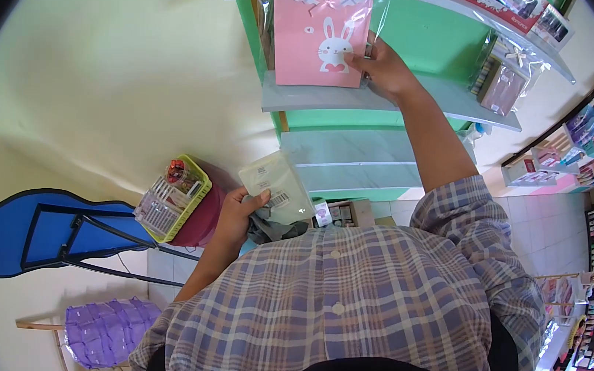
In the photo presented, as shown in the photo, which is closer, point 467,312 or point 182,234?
point 467,312

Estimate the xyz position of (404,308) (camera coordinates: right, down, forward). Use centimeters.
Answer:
(9.3, 10.4, 15.9)

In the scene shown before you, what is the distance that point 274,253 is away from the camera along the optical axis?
27.6 centimetres

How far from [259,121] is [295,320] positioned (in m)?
0.53

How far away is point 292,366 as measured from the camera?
0.458 feet

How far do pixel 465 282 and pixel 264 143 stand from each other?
619 millimetres

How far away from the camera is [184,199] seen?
0.71 m

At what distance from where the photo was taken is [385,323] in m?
0.16

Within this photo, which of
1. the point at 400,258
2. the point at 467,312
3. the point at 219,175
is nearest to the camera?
the point at 467,312

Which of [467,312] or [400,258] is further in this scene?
[400,258]

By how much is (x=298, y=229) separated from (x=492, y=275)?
1.105 feet

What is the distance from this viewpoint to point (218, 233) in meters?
0.38

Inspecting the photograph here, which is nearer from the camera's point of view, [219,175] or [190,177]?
[190,177]

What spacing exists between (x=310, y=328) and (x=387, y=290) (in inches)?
3.20

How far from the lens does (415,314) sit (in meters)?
0.15

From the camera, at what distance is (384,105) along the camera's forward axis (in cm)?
36.3

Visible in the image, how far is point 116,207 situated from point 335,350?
1036mm

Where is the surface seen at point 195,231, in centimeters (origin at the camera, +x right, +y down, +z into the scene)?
(-33.9, 14.9, 69.5)

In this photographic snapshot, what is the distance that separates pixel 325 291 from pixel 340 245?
0.08 meters

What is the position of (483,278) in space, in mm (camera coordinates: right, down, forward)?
(192, 90, 159)

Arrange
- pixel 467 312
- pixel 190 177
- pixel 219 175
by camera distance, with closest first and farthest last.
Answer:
1. pixel 467 312
2. pixel 190 177
3. pixel 219 175

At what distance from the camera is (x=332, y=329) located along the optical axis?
0.16m

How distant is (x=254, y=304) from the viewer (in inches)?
7.77
